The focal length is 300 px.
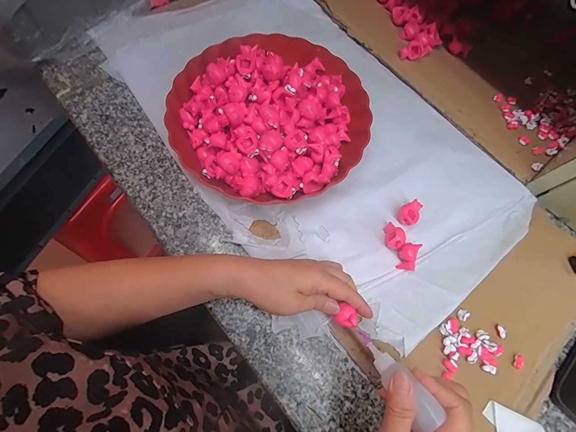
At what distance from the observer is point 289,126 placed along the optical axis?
0.345 meters

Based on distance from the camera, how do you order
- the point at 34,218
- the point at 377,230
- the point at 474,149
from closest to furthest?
1. the point at 377,230
2. the point at 474,149
3. the point at 34,218

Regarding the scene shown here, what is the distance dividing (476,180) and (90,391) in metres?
0.458

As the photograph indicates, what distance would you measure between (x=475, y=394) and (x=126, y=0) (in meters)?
0.673

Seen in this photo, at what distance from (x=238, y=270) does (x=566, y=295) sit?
0.400 metres

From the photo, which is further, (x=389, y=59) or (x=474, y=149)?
(x=389, y=59)

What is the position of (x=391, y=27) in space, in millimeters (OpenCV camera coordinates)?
(164, -300, 481)

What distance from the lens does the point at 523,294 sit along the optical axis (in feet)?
1.191

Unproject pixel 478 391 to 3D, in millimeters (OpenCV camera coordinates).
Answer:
(204, 188, 325)

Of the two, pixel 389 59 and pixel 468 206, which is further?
pixel 389 59

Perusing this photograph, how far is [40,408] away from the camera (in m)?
0.175

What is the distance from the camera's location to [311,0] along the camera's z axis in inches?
19.44

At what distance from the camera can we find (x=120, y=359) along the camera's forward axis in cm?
22.3

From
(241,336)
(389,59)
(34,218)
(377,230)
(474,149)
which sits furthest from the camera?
(34,218)

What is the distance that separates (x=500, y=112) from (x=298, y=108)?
30.8 centimetres

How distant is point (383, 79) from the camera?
0.446m

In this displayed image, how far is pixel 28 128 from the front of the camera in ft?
2.167

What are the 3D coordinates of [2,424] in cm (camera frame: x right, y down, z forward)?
(-15.1, 11.0, 16.0)

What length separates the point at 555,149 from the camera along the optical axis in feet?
1.384

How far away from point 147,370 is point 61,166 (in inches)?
18.22

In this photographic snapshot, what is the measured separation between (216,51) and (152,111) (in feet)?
0.386

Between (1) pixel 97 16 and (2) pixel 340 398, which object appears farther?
(1) pixel 97 16

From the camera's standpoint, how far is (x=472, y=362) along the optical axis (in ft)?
1.076
